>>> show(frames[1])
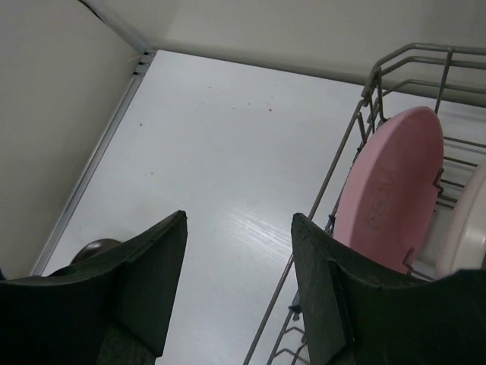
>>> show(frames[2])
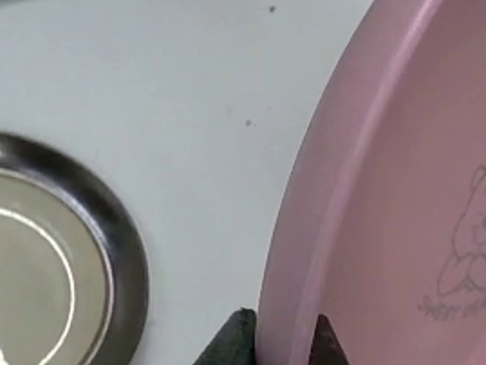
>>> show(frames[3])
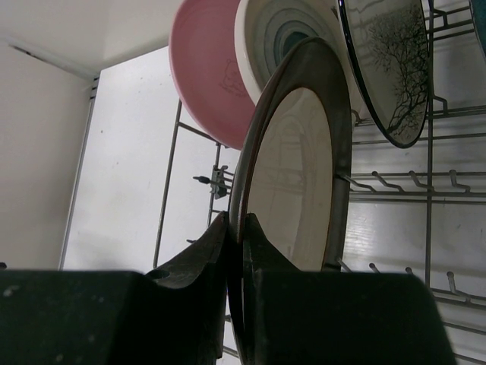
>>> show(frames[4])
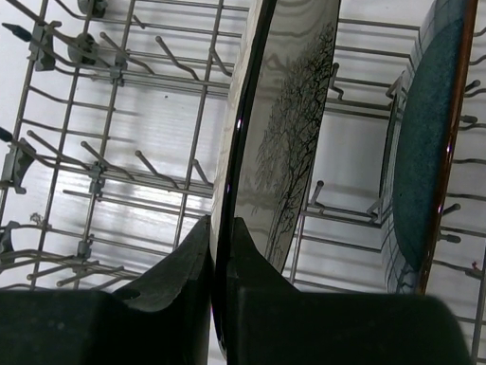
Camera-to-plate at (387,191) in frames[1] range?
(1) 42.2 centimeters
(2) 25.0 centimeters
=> 2
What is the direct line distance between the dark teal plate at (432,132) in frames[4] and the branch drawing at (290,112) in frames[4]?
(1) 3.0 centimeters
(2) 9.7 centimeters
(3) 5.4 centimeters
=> 3
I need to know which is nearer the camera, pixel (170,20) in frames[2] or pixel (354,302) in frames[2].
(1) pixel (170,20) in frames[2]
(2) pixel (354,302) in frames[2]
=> 2
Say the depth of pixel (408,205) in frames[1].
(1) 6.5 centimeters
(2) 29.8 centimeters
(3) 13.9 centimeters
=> 2
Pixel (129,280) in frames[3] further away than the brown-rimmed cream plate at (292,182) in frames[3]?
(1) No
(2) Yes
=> 1
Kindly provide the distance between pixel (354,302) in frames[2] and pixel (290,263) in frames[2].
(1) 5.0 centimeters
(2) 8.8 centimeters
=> 1
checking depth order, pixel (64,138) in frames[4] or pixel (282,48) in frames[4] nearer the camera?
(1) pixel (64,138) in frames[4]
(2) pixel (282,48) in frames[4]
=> 2
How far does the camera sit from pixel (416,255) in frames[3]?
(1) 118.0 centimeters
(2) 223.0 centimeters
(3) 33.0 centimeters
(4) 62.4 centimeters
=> 3
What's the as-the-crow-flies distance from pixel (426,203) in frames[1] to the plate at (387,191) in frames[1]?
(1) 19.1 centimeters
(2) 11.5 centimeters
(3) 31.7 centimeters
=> 2
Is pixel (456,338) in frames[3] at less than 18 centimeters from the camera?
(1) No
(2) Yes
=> 1
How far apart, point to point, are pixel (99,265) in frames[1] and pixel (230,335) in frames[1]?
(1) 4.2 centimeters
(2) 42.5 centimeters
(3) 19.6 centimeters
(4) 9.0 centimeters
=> 2
